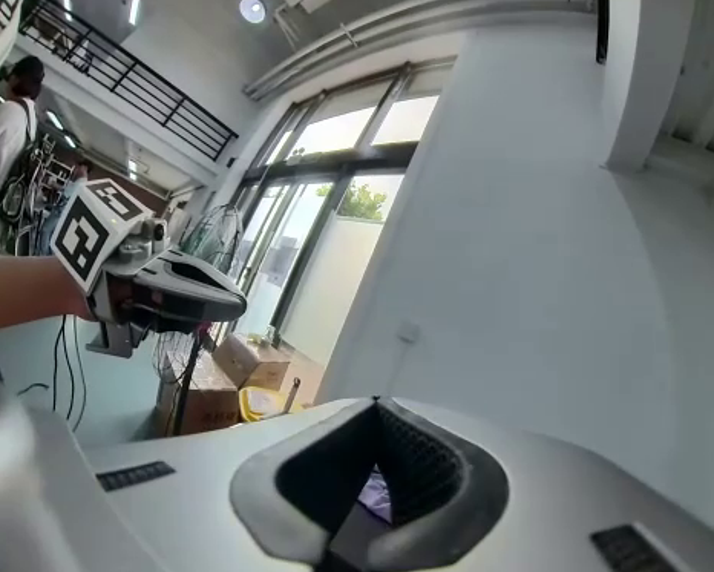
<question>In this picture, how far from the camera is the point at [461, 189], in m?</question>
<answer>1.106 m or so.</answer>
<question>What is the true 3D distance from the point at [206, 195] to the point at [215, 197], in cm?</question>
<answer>My estimate is 62.2 cm.</answer>
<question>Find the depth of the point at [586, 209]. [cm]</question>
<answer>Estimated at 72.6 cm.</answer>
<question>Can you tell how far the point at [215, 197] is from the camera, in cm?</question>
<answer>Maybe 336.5 cm.</answer>
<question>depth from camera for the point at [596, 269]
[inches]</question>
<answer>The camera is 25.9 in from the point at [596, 269].</answer>
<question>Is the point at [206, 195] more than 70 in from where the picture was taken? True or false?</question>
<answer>True</answer>
